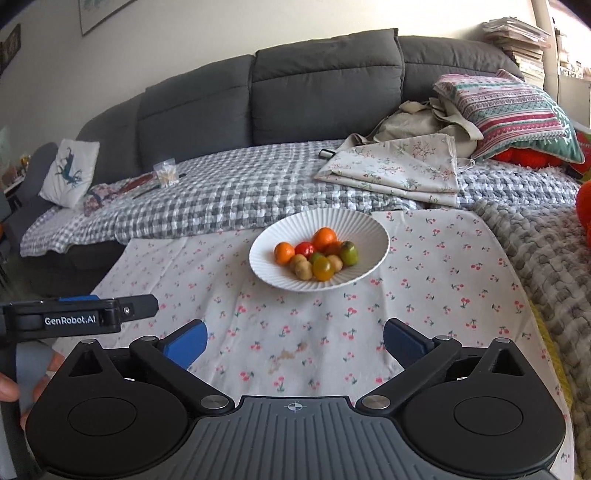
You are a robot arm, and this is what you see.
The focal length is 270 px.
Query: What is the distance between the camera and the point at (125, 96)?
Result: about 46.1 inches
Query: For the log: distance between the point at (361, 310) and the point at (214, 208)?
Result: about 15.8 inches
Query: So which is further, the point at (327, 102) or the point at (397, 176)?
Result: the point at (327, 102)
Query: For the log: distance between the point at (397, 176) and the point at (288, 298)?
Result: about 14.2 inches
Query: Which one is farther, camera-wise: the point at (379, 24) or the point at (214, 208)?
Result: the point at (379, 24)
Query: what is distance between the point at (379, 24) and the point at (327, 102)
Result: about 21.3 inches
